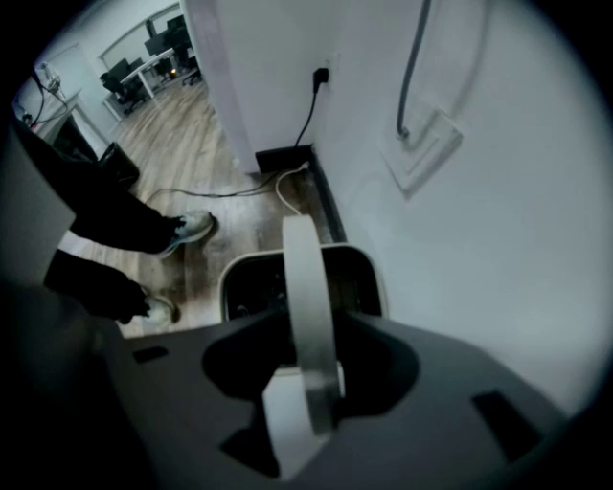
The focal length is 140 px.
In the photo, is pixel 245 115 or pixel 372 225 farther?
pixel 245 115

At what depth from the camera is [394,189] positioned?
0.164 m

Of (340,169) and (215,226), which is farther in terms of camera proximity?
(215,226)

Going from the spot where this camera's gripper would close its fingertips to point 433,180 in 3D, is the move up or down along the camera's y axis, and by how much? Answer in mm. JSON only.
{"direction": "up", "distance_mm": 111}

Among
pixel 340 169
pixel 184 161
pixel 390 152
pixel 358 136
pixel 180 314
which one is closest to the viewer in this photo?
pixel 390 152

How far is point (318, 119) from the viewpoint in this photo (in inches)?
13.80

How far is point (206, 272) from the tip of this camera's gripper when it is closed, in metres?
0.453

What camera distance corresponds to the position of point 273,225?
46.6 centimetres

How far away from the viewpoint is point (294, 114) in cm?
33.7

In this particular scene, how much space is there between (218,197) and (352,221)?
1.632ft

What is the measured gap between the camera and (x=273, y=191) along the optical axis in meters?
0.503

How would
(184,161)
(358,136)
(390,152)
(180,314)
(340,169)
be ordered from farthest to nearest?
(184,161), (180,314), (340,169), (358,136), (390,152)

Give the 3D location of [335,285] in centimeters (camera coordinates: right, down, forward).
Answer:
(7.5, 12.1, 38.4)

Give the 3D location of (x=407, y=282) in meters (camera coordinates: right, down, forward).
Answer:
(0.134, 0.055, 0.169)

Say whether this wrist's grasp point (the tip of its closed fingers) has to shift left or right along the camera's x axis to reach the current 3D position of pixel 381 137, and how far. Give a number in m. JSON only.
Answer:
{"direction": "right", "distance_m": 0.103}

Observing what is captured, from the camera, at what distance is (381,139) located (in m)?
0.154

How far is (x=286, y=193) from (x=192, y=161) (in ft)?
1.831

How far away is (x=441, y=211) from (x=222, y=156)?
78.8cm

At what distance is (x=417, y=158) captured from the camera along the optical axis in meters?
0.114

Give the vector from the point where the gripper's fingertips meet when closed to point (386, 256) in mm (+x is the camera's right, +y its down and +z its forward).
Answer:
(130, -29, 104)

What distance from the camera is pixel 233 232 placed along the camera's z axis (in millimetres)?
456

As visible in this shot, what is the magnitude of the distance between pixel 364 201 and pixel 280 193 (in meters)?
0.342

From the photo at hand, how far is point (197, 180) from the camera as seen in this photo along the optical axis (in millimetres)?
520

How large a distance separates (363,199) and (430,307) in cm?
19.7

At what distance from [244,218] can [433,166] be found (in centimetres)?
50.0

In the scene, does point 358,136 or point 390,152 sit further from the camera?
point 358,136

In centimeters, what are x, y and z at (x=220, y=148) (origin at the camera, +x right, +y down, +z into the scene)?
(-43.3, -46.1, 57.8)
